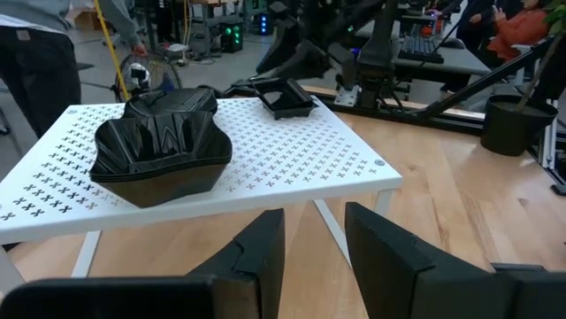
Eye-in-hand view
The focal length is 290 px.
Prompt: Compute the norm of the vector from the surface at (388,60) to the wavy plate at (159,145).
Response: 58.0 cm.

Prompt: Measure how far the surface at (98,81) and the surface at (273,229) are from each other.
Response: 389.9 cm.

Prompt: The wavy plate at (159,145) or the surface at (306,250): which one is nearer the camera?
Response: The wavy plate at (159,145).

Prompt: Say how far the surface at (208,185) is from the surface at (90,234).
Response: 24.2 cm.

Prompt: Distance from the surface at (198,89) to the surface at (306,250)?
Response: 23.2 cm.

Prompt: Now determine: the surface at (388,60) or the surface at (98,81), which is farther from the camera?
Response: The surface at (98,81).

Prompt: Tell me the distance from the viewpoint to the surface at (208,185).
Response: 20.8 cm.

